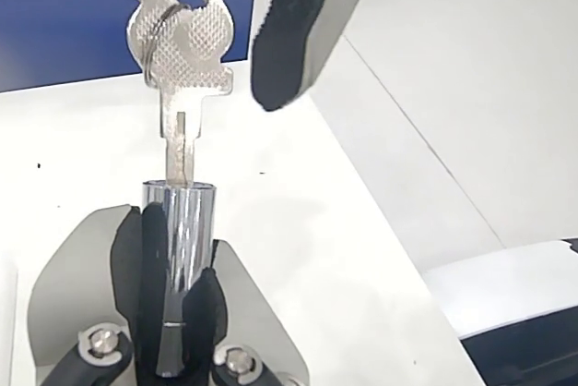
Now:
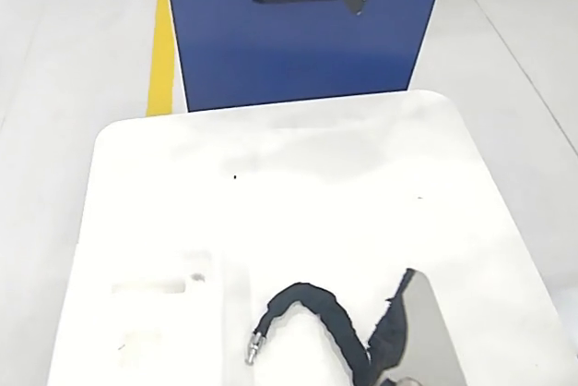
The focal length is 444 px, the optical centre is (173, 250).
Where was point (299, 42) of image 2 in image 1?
[114, 3]
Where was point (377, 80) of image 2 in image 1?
hidden
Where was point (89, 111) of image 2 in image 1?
out of view
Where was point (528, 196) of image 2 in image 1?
[388, 184]
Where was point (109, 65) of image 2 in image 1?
out of view
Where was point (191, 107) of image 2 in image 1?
out of view
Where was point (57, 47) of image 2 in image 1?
out of view
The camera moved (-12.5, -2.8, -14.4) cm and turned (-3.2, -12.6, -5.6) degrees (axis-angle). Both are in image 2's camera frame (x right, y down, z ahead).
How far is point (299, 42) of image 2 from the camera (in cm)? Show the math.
In image 1: (114, 3)
Lens distortion: small
Without the rotation = (114, 3) rotated by (3.2, 12.6, 5.6) degrees = (238, -31)
Parallax in y = -31 - 42 = -73 px
Pixels from centre = -31 - 250 = -281 px
Depth = (focal length × move down - pixels from centre × move ahead) / parallax = (444 × (-2.8) - (-281) × (-14.4)) / (-73) = (-1243.2 - 4046.4) / (-73) = -5289.6 / (-73) = 72.5 cm
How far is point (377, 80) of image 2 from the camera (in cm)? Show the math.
In image 1: hidden, so can't triangulate
Depth ≈ 76.4 cm
